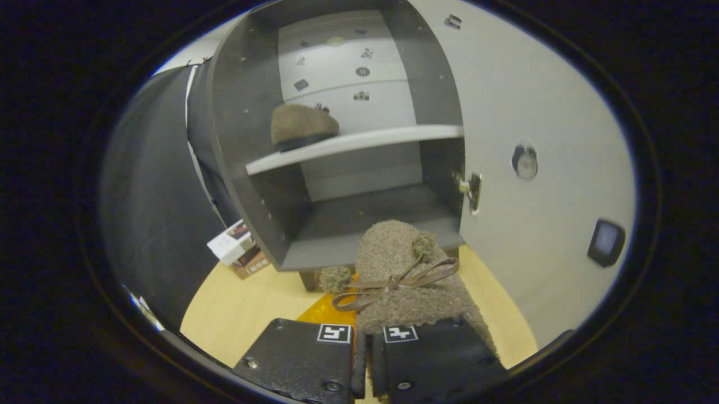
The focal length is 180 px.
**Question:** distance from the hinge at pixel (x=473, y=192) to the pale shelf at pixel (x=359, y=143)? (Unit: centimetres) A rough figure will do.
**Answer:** Roughly 17 centimetres.

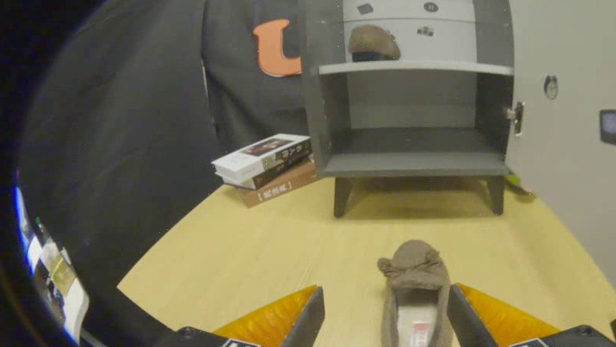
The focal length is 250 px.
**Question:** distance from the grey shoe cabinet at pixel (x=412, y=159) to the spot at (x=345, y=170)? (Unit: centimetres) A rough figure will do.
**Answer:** Roughly 12 centimetres.

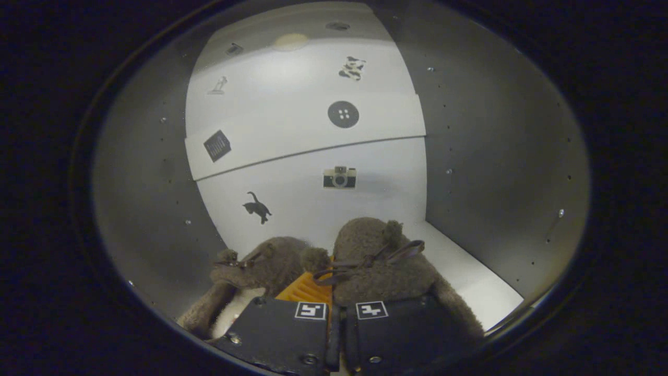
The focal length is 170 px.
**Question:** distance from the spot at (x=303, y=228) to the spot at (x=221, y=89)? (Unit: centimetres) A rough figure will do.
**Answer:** Roughly 26 centimetres.

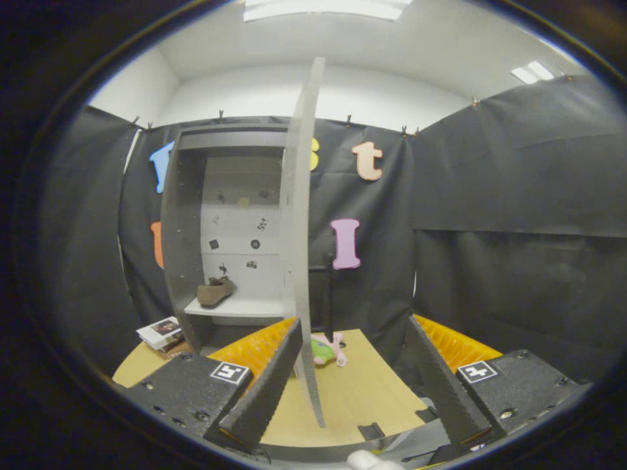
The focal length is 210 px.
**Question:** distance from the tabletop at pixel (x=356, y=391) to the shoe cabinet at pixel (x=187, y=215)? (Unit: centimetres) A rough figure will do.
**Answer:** Roughly 87 centimetres.

